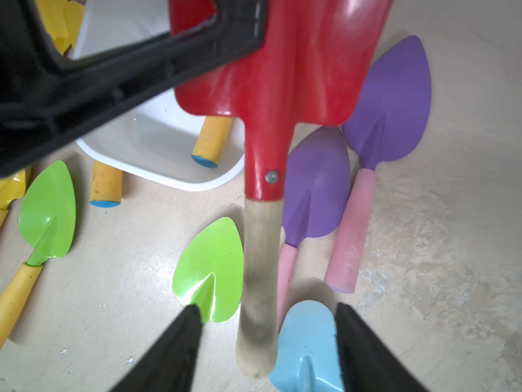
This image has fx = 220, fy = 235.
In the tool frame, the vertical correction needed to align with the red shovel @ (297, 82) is 8.5 centimeters up.
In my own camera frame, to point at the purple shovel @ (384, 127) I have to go up.
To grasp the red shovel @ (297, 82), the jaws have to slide right.
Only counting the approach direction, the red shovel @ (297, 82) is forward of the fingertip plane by 4.2 centimeters.
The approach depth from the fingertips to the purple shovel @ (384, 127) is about 16.0 centimeters.
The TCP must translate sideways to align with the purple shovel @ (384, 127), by 11.5 centimeters right.
